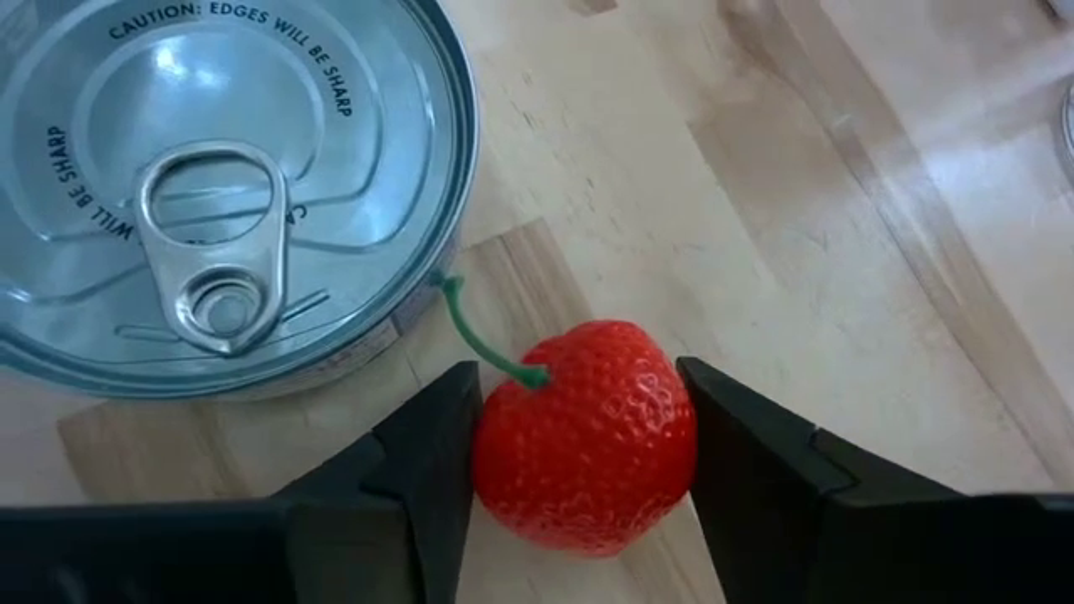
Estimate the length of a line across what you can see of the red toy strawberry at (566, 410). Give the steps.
Physical span ≈ 3.4 cm
Opposite edges: (478, 424), (686, 393)
Span in pixels = √((686 - 478)² + (424 - 393)²) = 210 px
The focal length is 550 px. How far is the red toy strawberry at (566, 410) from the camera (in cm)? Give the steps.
Distance = focal length × physical span / span in pixels = 550 × 3.4 / 210 = 8.9 cm
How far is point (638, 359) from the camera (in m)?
0.089
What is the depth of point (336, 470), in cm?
6.4
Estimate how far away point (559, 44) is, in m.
0.126
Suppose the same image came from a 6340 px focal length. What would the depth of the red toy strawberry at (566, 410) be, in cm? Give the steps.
Distance = focal length × physical span / span in pixels = 6340 × 3.4 / 210 = 102.6 cm
